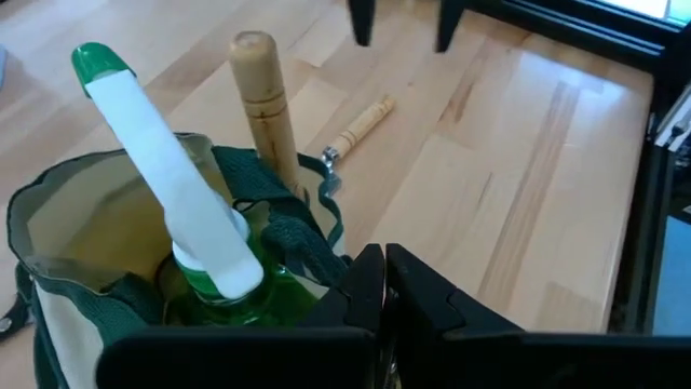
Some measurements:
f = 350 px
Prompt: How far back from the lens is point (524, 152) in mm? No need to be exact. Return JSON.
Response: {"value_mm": 338}

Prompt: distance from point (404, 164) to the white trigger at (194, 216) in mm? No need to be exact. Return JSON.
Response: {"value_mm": 248}

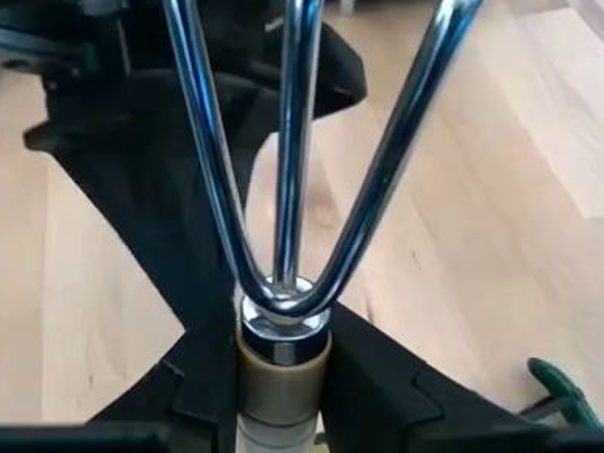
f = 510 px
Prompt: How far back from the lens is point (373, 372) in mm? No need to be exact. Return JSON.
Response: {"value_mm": 74}

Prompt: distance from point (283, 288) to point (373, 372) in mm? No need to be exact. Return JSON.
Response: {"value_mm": 20}

